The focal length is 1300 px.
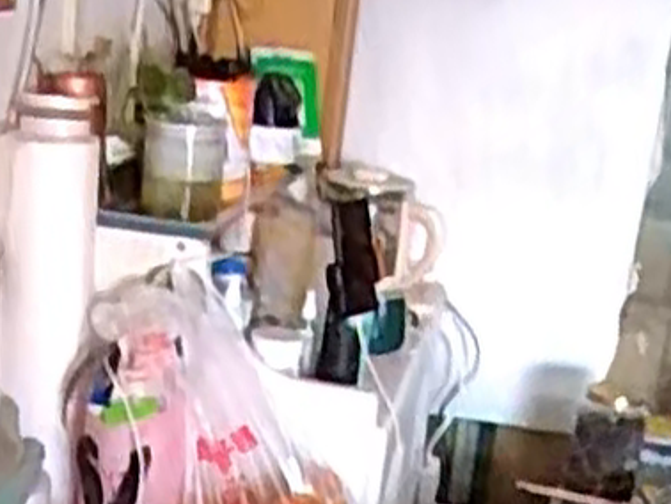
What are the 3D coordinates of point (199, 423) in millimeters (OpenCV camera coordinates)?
(-165, 209, 1575)

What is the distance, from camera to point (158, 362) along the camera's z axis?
62.26 inches

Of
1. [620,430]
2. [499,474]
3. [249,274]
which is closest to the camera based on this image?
[249,274]

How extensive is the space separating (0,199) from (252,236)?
39.0cm

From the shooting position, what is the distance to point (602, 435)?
7.048 feet

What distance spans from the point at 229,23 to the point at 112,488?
942 mm

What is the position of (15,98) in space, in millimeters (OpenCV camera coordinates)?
(-394, -189, 1602)

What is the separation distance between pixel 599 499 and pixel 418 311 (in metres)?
0.415

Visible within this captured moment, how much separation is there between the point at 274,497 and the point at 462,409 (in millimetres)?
863

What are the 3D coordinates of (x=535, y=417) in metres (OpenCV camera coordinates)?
(0.364, 0.304, 2.395)

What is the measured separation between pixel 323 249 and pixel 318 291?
0.288 feet

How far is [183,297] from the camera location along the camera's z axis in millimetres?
1590

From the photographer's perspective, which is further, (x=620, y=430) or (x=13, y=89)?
(x=620, y=430)

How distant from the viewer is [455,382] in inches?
93.53

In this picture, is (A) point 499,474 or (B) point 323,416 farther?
(A) point 499,474

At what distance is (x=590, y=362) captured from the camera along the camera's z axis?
2320 millimetres

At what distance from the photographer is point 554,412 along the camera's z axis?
2.386 meters

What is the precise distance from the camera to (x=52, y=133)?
5.196ft

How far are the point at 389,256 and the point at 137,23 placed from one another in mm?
629

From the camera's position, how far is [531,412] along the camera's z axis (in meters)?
2.395

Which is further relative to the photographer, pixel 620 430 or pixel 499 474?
pixel 499 474

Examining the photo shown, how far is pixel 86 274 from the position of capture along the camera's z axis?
174.7 cm

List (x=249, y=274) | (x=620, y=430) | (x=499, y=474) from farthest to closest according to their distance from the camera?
(x=499, y=474) → (x=620, y=430) → (x=249, y=274)
